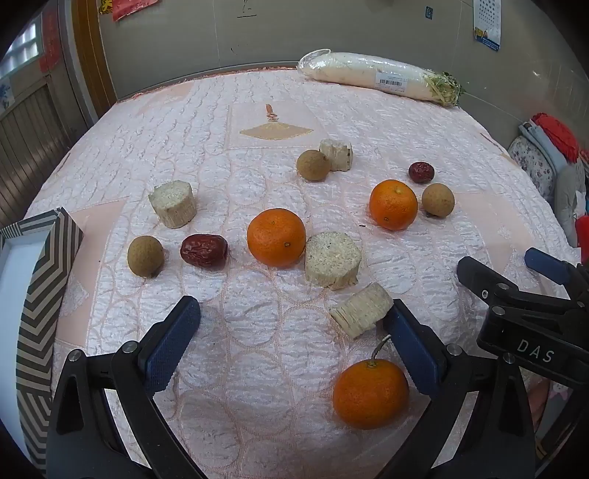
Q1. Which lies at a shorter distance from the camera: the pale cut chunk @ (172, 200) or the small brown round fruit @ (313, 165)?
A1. The pale cut chunk.

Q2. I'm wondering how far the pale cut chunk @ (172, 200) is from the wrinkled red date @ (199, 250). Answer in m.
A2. 0.047 meters.

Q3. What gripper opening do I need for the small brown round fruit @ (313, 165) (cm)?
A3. 2.5 centimeters.

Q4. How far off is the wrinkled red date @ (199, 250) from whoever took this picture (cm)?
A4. 11.7 centimeters.

